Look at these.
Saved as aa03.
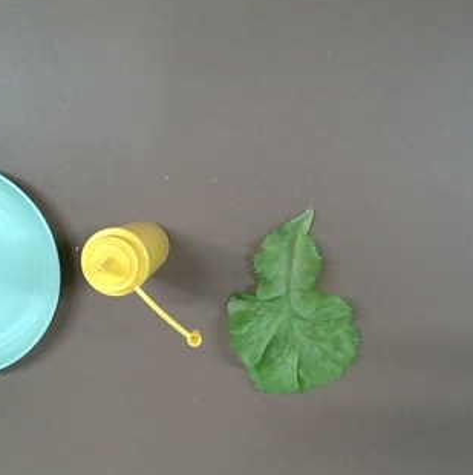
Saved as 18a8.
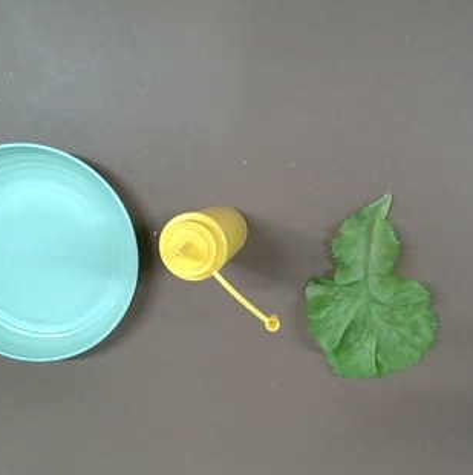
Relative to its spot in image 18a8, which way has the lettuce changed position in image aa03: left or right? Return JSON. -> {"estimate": "left"}
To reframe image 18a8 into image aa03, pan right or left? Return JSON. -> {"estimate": "right"}
